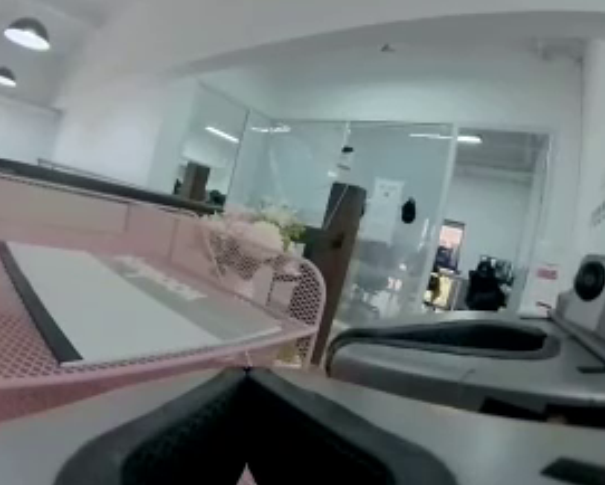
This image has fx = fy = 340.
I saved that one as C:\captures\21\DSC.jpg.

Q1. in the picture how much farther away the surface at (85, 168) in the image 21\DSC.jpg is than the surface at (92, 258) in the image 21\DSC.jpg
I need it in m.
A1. It's 3.55 m farther away.

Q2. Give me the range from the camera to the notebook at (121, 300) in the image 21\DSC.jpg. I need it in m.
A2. Its depth is about 0.19 m.

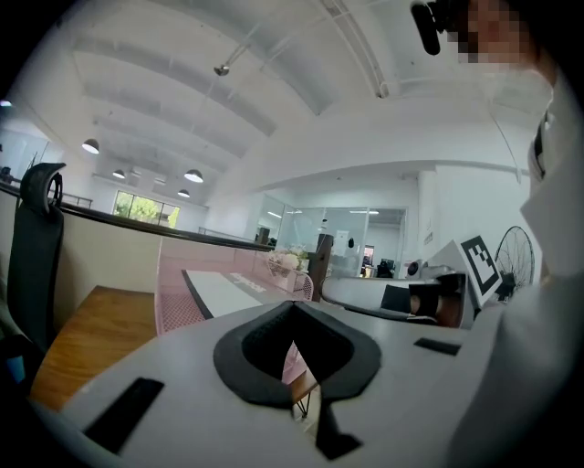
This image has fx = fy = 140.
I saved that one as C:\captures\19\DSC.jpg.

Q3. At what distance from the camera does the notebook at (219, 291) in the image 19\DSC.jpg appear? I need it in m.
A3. I'd say 0.20 m.

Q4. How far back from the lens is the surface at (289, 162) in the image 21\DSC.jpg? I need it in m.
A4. Maybe 4.11 m.

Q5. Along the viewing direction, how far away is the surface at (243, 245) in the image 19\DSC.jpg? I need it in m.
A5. 0.78 m.

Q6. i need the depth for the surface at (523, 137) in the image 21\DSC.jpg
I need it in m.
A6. Its depth is about 2.94 m.

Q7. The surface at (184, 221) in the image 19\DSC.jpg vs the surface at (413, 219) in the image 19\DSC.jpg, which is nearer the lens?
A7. The surface at (413, 219) in the image 19\DSC.jpg, I think.

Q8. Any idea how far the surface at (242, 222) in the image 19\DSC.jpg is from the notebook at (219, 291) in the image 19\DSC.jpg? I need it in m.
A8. roughly 3.30 m

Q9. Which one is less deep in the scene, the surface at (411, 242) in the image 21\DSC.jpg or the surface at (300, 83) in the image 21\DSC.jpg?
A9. The surface at (411, 242) in the image 21\DSC.jpg is nearer the lens.

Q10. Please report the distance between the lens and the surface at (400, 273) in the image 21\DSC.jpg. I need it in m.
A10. Around 3.47 m.

